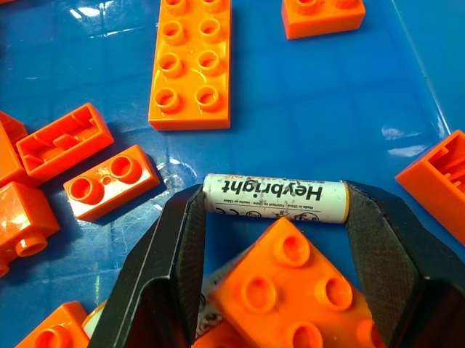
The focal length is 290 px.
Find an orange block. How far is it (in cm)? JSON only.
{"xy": [290, 279], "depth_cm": 8.4}
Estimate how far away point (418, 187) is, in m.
0.094
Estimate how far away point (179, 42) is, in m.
0.118
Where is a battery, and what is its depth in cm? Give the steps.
Position in the image: (275, 200)
Edges: (205, 194), (348, 202)
Span in the image = √((348 − 205)² + (202 − 194)²) = 143 px
Physical span ≈ 4.8 cm
Depth = focal length × physical span / span in the image = 290 × 4.8 / 143 = 9.7 cm
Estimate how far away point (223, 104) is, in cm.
11.1
